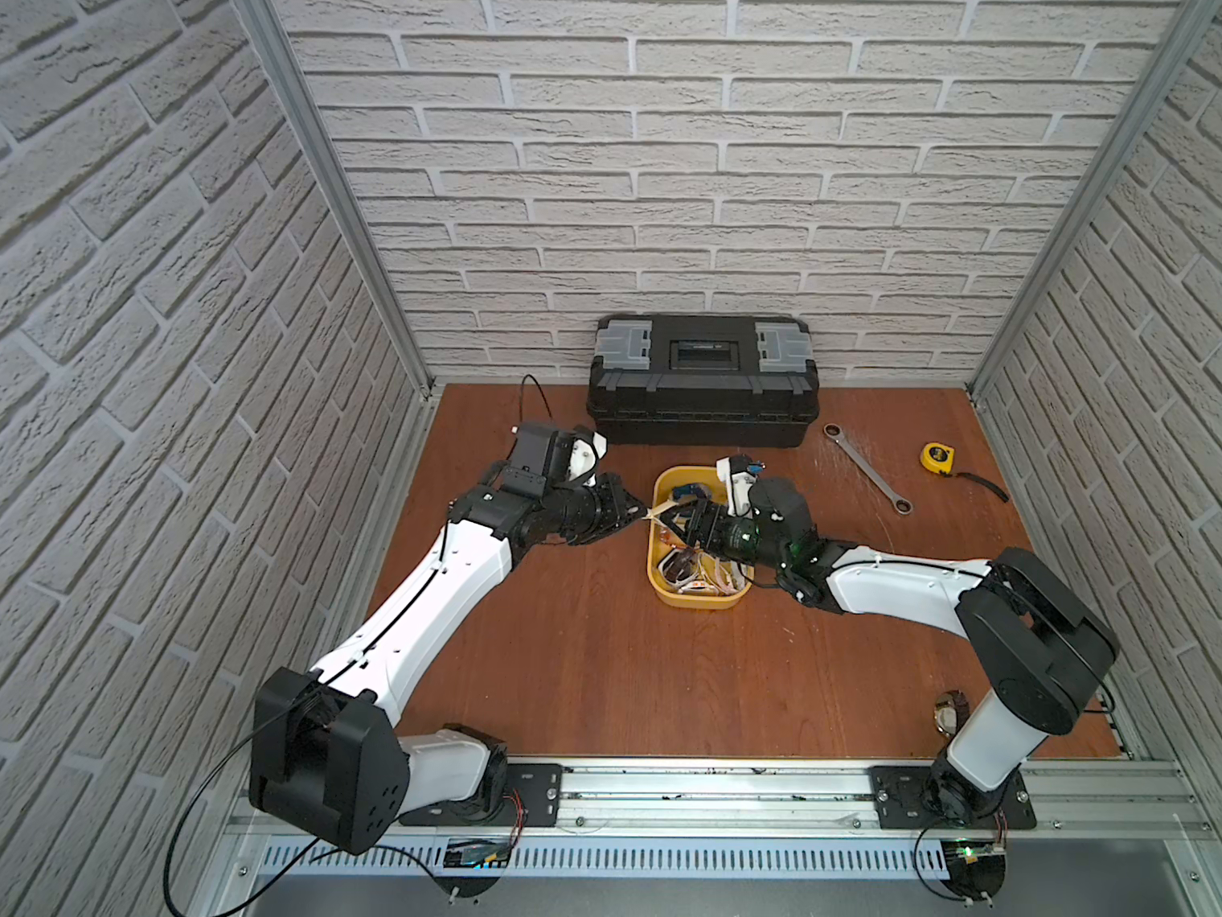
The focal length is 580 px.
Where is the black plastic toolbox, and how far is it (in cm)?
(679, 380), 99.6 cm
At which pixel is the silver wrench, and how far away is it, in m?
(833, 430), 1.147 m
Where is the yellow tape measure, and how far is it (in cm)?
(939, 457), 108.8 cm
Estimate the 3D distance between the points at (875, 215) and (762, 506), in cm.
59.5
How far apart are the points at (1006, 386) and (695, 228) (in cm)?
71.1
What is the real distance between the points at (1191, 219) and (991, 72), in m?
0.327
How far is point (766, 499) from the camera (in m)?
0.703
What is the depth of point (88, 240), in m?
0.537
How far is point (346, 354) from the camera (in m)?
0.982
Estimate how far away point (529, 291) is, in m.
1.108
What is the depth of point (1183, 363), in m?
0.765
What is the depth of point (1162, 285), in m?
0.802
